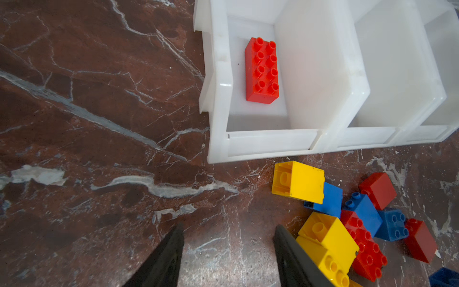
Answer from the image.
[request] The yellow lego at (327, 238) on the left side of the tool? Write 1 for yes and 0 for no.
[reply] 0
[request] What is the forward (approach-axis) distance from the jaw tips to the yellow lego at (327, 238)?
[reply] 3.7 centimeters
